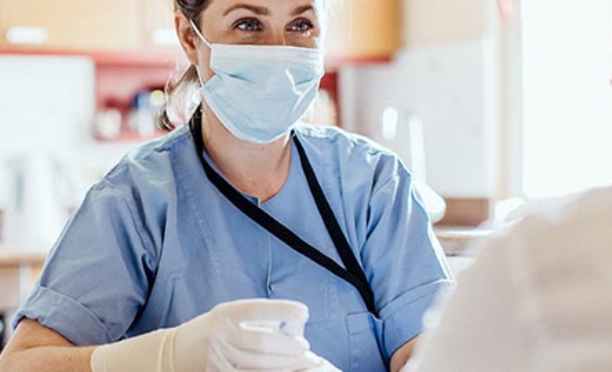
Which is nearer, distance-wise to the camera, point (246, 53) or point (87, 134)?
point (246, 53)

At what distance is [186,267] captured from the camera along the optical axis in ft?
5.19

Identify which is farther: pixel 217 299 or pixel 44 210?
pixel 44 210

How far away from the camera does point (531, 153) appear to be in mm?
3304

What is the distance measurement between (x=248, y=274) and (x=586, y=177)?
1722 mm

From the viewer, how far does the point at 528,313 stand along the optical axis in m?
0.75

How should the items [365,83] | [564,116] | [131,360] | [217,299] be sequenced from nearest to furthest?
[131,360] < [217,299] < [564,116] < [365,83]

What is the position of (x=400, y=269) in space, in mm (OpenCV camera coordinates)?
(135, 119, 1638)

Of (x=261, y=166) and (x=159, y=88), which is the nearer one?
(x=261, y=166)

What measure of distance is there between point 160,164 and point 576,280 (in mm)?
1002

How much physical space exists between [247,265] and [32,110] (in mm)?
2143

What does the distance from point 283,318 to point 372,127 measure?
270cm

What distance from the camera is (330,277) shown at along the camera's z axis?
1616mm

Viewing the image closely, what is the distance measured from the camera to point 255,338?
1.24 m

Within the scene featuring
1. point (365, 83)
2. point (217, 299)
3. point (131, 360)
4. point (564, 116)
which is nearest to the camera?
point (131, 360)

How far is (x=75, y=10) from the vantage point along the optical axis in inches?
130

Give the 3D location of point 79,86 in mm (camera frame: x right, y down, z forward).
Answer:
(-726, -320, 3622)

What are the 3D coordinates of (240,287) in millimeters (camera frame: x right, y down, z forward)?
(-91, 141, 1591)

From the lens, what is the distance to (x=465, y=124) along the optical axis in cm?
342

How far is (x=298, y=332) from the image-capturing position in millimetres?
1274

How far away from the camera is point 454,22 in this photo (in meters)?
3.44

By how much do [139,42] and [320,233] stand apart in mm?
1890

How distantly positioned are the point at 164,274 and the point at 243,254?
118 millimetres
